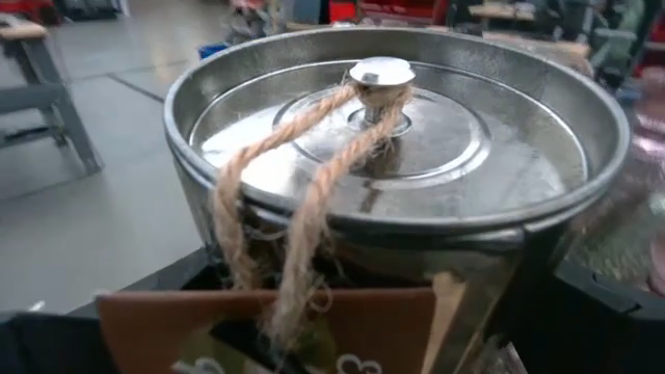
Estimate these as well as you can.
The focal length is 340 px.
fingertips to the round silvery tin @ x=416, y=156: 0.034 m
